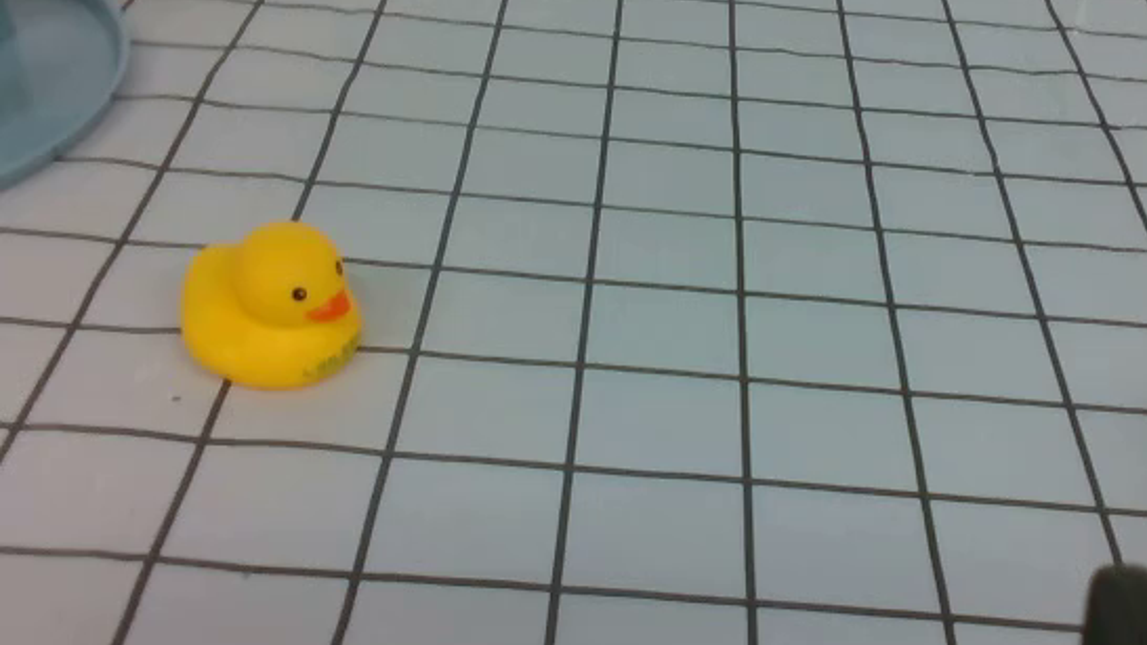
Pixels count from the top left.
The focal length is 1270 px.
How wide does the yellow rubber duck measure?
About 3.9 centimeters
